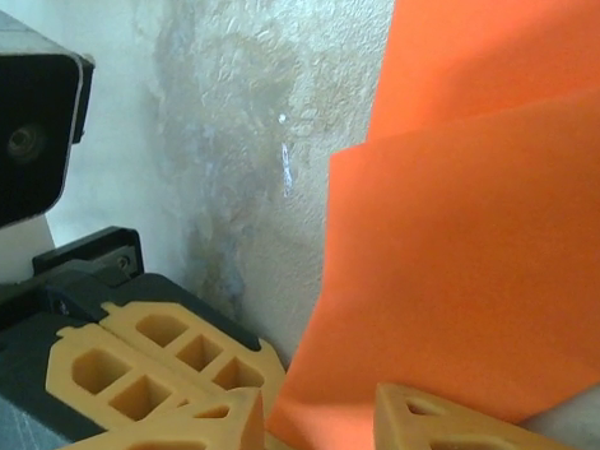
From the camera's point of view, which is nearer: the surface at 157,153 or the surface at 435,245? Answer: It looks like the surface at 435,245 is nearer.
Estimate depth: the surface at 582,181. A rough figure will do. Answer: 65 mm from the camera.
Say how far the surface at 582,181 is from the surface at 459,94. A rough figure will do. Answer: Roughly 24 mm.
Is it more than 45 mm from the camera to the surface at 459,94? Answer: Yes.
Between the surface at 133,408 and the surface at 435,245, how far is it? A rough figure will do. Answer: Approximately 72 mm.
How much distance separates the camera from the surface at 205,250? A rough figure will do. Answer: Roughly 159 mm.
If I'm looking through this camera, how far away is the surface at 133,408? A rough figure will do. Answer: Roughly 107 mm.
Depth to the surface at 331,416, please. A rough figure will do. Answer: 108 mm from the camera.
